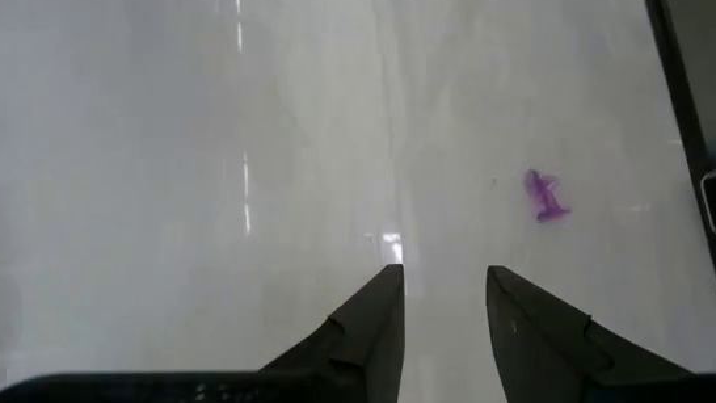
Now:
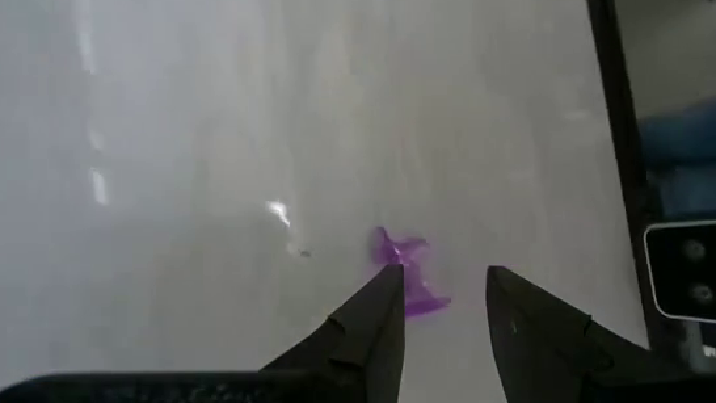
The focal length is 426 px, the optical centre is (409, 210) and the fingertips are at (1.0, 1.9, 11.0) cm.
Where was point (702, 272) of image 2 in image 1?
out of view
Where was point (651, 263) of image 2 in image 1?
[707, 200]
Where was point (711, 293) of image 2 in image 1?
out of view
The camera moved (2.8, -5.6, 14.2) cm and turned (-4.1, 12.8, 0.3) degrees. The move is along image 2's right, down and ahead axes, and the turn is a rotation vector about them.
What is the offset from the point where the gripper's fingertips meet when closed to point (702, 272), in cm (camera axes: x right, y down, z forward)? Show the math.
Match in image 1: out of view, so can't triangulate
Depth ≈ 17.8 cm
Right of the camera ≈ 12.4 cm
Down from the camera ≈ 2.6 cm
Offset = (right, down, depth) - fingertips = (12.4, 2.6, 17.8) - (1.0, 1.9, 11.0) = (11.4, 0.7, 6.8) cm
Would the fingertips close on that exact spot? no
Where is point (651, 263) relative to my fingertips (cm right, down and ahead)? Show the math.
Match in image 1: (707, 200)
Lens distortion: small
Corrected for the turn = (707, 200) rotated by (4.1, -12.8, -0.3) degrees = (583, 171)
Parallax in y = 171 - 263 = -92 px
Pixels from centre = 171 - 210 = -39 px
Depth = (focal length * move down - pixels from centre * move ahead) / parallax = (426 * (-5.6) - (-39) * 14.2) / (-92) = (-2385.6 - (-553.8)) / (-92) = -1831.8 / (-92) = 19.9 cm
Right of the camera = (x - centre x) * depth / focal length = (651 - 409) * 19.9 / 426 = 11.3 cm
Down from the camera = (y - centre y) * depth / focal length = (263 - 210) * 19.9 / 426 = 2.5 cm
Offset = (right, down, depth) - fingertips = (11.3, 2.5, 19.9) - (1.0, 1.9, 11.0) = (10.3, 0.6, 8.9) cm
Would the fingertips close on that exact spot? no
